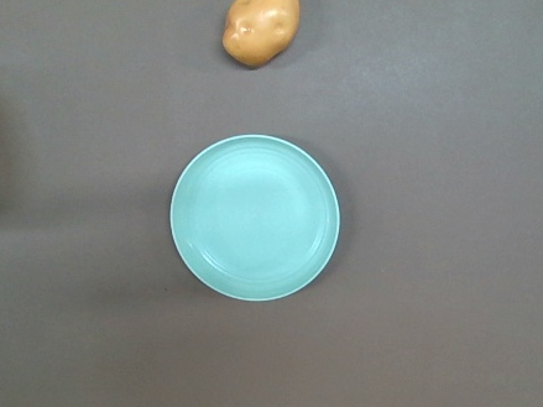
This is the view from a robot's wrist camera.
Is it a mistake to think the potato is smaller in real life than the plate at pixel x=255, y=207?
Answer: no
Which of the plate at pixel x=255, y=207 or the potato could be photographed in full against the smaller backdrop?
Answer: the potato
